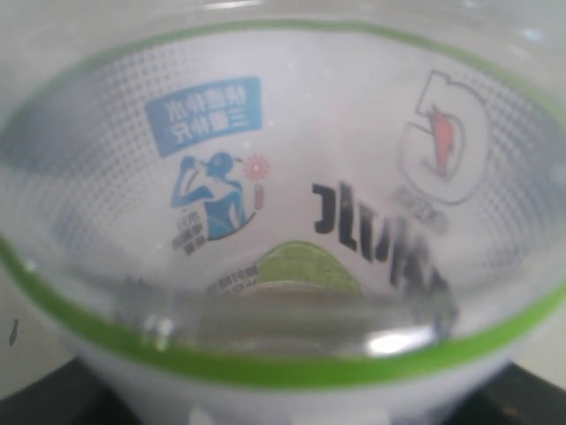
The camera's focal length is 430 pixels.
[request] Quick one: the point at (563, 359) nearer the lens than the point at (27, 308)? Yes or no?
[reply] Yes.
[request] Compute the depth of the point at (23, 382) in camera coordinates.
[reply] Approx. 7.0 in.
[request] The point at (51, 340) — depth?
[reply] Approx. 7.6 in.
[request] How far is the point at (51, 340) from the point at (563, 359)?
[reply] Approx. 8.4 in.
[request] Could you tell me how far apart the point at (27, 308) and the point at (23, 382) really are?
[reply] Approx. 1.5 in.
